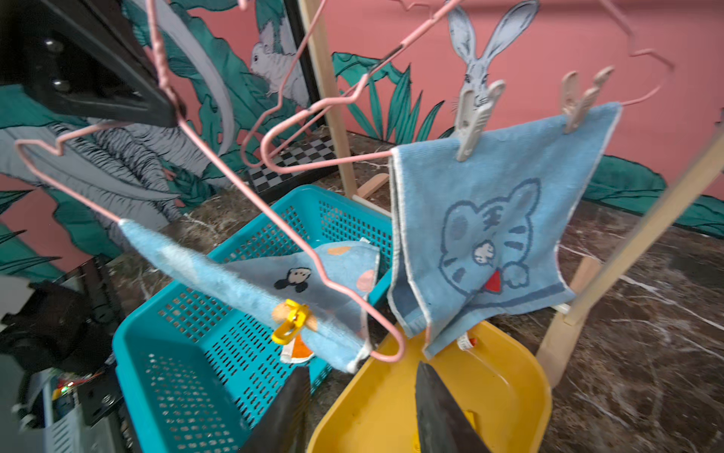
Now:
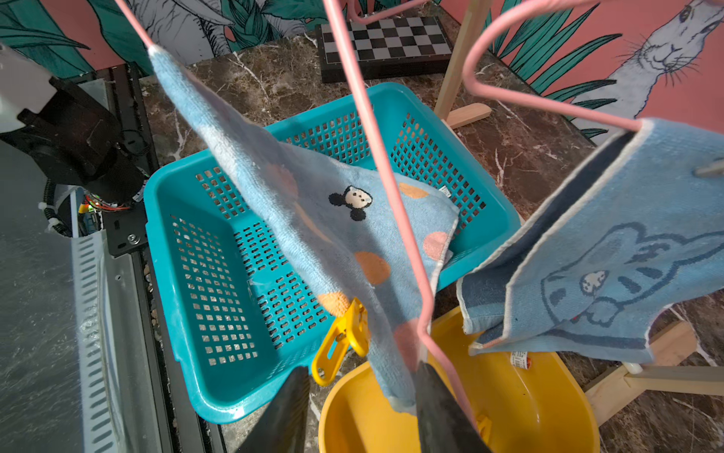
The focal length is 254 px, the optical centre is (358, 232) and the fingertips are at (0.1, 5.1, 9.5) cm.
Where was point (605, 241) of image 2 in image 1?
[449, 220]
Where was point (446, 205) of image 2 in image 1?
[366, 248]
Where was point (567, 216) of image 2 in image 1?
[402, 213]
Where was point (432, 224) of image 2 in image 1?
[360, 267]
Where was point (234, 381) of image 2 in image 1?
out of view
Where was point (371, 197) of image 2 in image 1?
[310, 270]
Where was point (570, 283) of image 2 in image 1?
[465, 261]
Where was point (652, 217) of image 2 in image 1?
[465, 193]
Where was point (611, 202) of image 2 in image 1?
[419, 194]
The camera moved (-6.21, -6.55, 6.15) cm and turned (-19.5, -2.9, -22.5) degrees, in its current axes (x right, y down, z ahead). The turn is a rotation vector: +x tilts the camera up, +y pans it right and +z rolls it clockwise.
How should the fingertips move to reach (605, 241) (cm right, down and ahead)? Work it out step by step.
Same point in image 1: (449, 220)
Lens distortion: small
With the camera's turn undone = (449, 220) rotated by (19.5, 2.9, 22.5) degrees = (484, 172)
Disparity in x = 484 − 605 = -121 px
Pixels from centre = 484 − 358 = 126 px
Depth = (focal length × move right − pixels from centre × move ahead) / disparity = (254 × (-6.21) − 126 × 6.15) / (-121) = (-1577.34 − 774.9) / (-121) = -2352.24 / (-121) = 19.4 cm
Right of the camera = (x − centre x) × depth / focal length = (605 − 358) × 19.4 / 254 = 18.9 cm
Down from the camera = (y − centre y) × depth / focal length = (241 − 232) × 19.4 / 254 = 0.7 cm
Offset = (right, down, depth) − fingertips = (18.9, 0.7, 19.4) − (0.1, 5.1, 9.5) = (18.8, -4.4, 9.9) cm
Between the fingers? no
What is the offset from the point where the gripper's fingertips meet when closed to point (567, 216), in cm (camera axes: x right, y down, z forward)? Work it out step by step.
Same point in image 1: (402, 213)
Lens distortion: small
With the camera's turn undone = (402, 213) rotated by (19.5, 2.9, 22.5) degrees = (441, 145)
Disparity in x = 441 − 567 = -126 px
Pixels from centre = 441 − 358 = 83 px
Depth = (focal length × move right − pixels from centre × move ahead) / disparity = (254 × (-6.21) − 83 × 6.15) / (-126) = (-1577.34 − 510.45) / (-126) = -2087.79 / (-126) = 16.6 cm
Right of the camera = (x − centre x) × depth / focal length = (567 − 358) × 16.6 / 254 = 13.7 cm
Down from the camera = (y − centre y) × depth / focal length = (216 − 232) × 16.6 / 254 = -1.0 cm
Offset = (right, down, depth) − fingertips = (13.7, -1.0, 16.6) − (0.1, 5.1, 9.5) = (13.6, -6.1, 7.1) cm
Between the fingers? no
